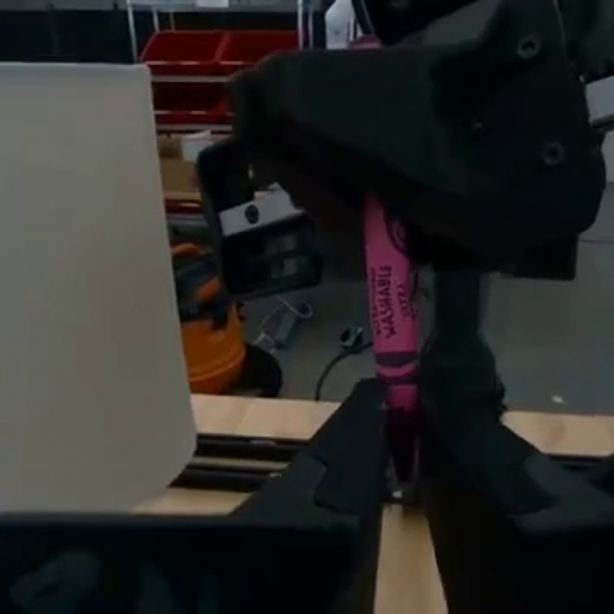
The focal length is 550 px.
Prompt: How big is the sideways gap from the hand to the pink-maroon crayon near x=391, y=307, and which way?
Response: 0.3 cm to the left

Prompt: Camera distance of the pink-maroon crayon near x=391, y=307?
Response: About 10.4 cm

